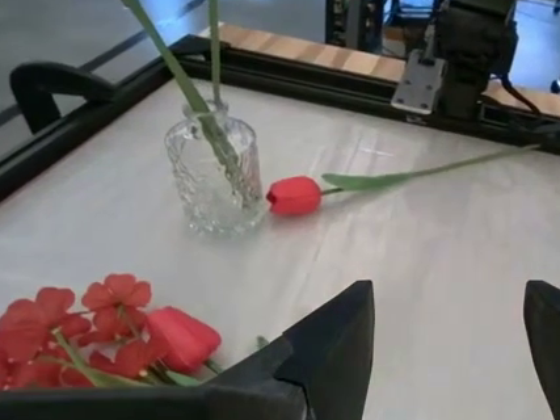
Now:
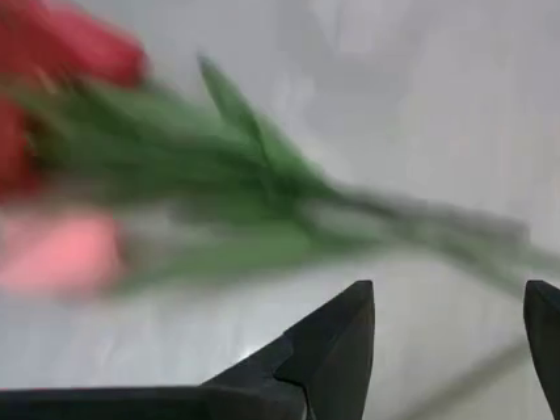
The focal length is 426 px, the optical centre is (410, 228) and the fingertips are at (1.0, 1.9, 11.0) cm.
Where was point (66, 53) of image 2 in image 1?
[162, 342]
